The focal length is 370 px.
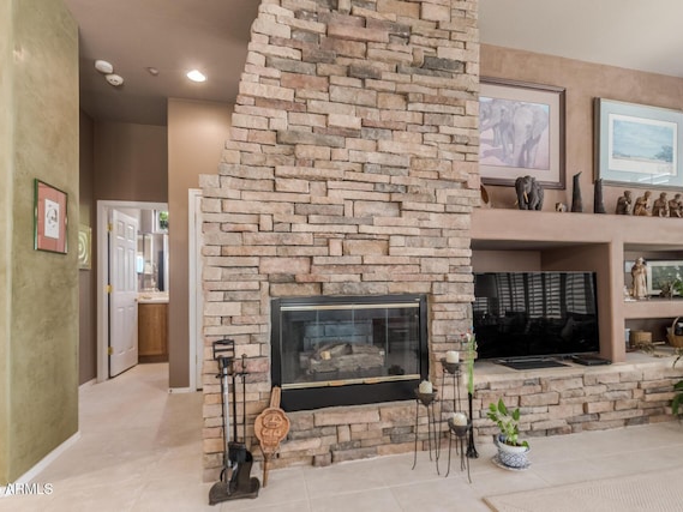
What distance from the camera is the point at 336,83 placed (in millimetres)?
2191

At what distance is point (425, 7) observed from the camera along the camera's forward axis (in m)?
2.31

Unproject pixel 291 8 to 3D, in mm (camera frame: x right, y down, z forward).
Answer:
(-285, -1409, 2134)

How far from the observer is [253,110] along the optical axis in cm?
209

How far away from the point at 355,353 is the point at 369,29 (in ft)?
6.35

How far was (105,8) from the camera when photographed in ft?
7.82

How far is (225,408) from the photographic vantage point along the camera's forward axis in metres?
1.86

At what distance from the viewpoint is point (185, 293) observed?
3.66m

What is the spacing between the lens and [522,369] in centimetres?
246

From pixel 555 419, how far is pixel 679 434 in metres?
0.84

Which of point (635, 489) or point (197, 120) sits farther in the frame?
point (197, 120)

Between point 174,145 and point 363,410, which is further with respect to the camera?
point 174,145

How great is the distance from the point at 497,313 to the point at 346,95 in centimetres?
176

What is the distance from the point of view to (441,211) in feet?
7.56

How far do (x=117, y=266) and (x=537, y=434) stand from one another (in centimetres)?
432

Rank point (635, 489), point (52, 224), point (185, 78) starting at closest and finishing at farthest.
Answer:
1. point (635, 489)
2. point (52, 224)
3. point (185, 78)

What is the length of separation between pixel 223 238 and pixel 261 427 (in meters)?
1.00

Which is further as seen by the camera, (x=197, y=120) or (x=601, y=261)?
(x=197, y=120)

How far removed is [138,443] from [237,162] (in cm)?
192

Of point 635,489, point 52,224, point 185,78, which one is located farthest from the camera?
point 185,78

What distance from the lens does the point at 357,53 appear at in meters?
2.22

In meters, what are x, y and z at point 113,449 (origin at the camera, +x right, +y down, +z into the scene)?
(-1.42, 1.21, 2.37)

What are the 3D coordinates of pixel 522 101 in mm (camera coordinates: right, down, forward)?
(1444, -1231, 2925)
